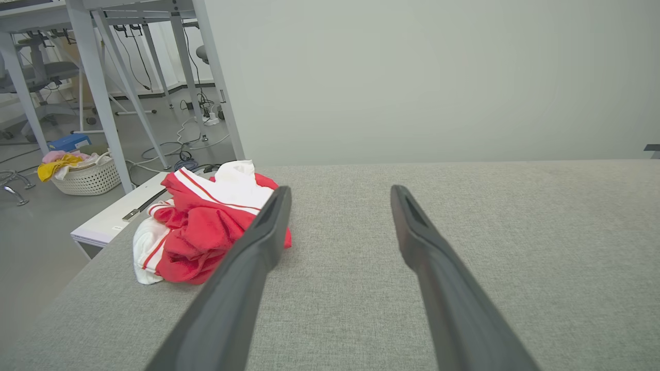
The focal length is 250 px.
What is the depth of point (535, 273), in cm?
24.5
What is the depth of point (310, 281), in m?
0.259
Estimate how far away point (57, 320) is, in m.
0.247
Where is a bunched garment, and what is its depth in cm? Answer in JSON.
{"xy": [207, 226], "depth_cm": 24.8}
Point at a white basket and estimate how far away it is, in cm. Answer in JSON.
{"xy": [85, 174], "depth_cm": 101.6}
